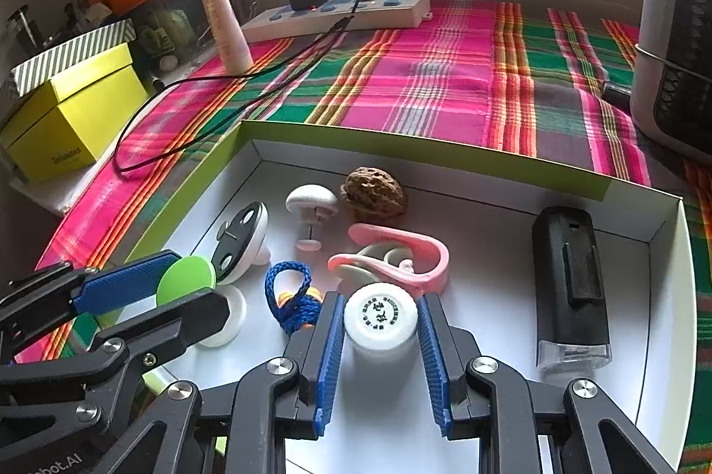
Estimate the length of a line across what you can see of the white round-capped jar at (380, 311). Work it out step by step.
Physical span ≈ 2.7 cm
Opposite edges: (380, 282), (380, 357)
Span in pixels = 357 − 282 = 75 px
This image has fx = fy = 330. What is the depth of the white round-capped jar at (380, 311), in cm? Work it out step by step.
Distance = focal length × physical span / span in pixels = 330 × 2.7 / 75 = 11.9 cm
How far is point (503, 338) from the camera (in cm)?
11.9
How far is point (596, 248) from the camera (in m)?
0.112
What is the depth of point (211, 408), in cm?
6.5
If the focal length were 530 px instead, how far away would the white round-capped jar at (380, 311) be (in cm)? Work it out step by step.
Distance = focal length × physical span / span in pixels = 530 × 2.7 / 75 = 19.1 cm
